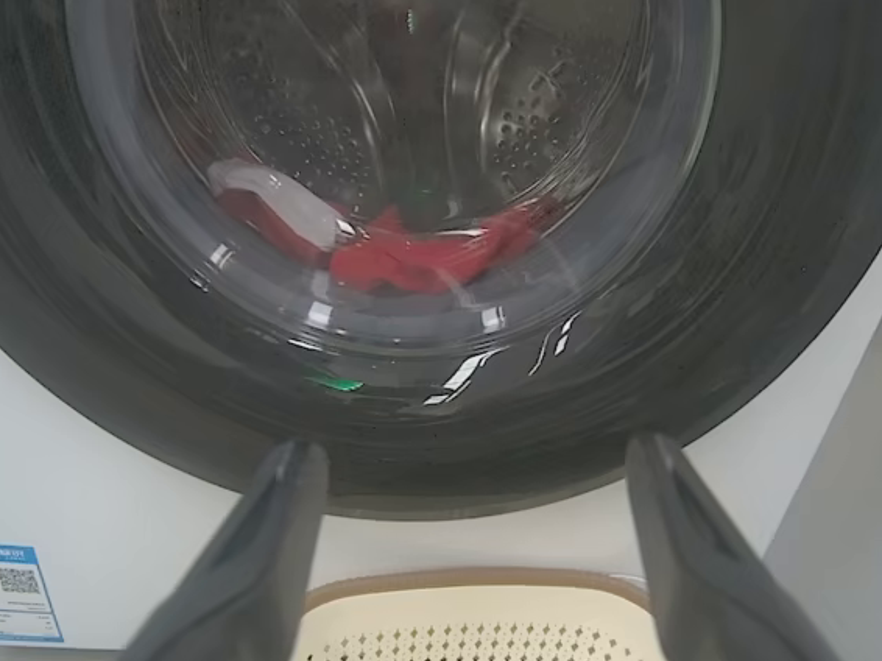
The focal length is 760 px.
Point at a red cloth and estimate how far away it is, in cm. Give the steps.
Location: (423, 264)
Endpoints: (333, 253), (532, 245)
Apparent size = sqrt((532 - 333)^2 + (253 - 245)^2) = 199 px
Real size ≈ 12.2 cm
Depth = focal length * real size / apparent size = 760 * 12.2 / 199 = 46.6 cm
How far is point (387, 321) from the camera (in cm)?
44.0
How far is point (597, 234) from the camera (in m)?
0.414
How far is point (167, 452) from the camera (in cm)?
42.0
